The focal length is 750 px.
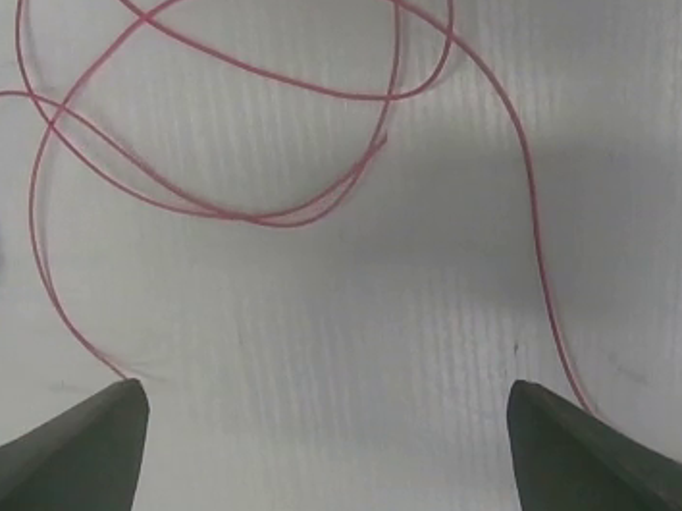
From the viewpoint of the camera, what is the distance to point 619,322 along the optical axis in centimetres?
19.5

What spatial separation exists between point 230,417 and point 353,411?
0.042 metres

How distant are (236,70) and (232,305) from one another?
0.068 metres

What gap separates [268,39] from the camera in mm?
207

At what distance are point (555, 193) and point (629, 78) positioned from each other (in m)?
0.032

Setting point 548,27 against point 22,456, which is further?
point 548,27

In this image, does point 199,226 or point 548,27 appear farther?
point 199,226

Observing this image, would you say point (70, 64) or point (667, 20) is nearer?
point (667, 20)

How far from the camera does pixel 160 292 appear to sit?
9.22 inches

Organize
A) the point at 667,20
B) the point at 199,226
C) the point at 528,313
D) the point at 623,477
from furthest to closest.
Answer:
1. the point at 199,226
2. the point at 528,313
3. the point at 667,20
4. the point at 623,477

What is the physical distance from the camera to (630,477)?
92 millimetres

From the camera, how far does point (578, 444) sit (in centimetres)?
10.5

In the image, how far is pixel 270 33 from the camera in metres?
0.206

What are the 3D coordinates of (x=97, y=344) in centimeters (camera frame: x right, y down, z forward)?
(-8.1, 3.0, 24.6)

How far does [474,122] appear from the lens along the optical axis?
19.5 cm

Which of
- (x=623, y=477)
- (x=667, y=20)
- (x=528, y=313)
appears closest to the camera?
(x=623, y=477)

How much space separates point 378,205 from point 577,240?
53mm

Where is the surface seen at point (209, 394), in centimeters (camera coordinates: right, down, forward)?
(-4.2, 4.5, 23.8)

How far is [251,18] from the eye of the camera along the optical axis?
0.207 meters

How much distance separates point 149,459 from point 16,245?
84mm

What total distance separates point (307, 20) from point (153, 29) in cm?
4.6

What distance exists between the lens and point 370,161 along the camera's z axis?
0.205 meters

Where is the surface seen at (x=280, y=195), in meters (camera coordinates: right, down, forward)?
(-0.017, -0.017, 0.216)
